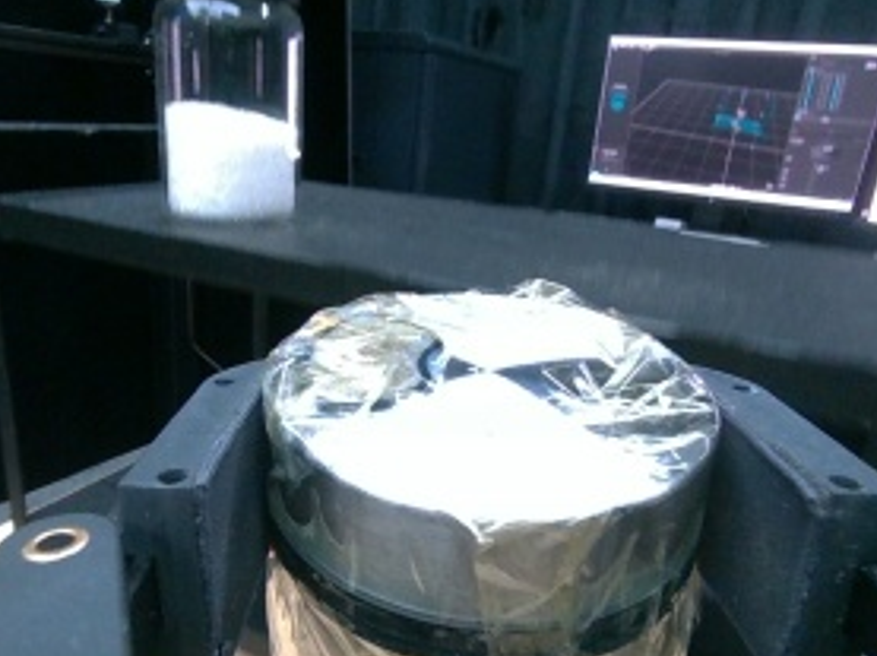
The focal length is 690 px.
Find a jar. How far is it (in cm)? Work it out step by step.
Position in the image: (226, 20)
Opposite edges: (159, 101), (299, 101)
Size in pixels = 299 - 159 = 140 px
Physical size ≈ 5.5 cm
Distance = focal length × physical size / size in pixels = 690 × 5.5 / 140 = 27.1 cm
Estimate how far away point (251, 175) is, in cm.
28.1
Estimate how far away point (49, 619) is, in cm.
5.7
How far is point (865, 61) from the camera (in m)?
1.559
